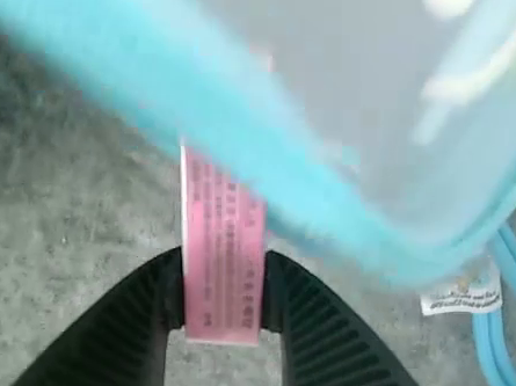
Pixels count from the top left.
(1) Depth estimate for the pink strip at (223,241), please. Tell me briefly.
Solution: The depth of the pink strip at (223,241) is 11.7 cm.
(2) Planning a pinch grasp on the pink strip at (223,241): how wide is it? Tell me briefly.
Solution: The real width of the pink strip at (223,241) is roughly 1.9 cm.
